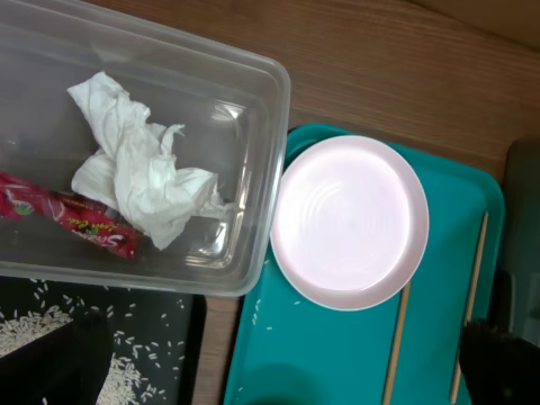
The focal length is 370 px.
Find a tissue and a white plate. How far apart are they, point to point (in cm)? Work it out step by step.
Tissue: pixel (127, 176), depth: about 30.0 cm
White plate: pixel (350, 225), depth: about 40.8 cm
Offset in the image plane: about 20.7 cm
Depth offset = 40.8 - 30.0 = 10.8 cm
Total distance = sqrt(offset in the image plane^2 + depth offset^2) = sqrt(20.7^2 + 10.8^2) = 23.3 cm
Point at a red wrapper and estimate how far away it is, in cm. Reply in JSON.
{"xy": [23, 198], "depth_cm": 30.0}
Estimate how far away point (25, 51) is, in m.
0.320
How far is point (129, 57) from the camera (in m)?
0.336
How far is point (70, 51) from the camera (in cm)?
32.5
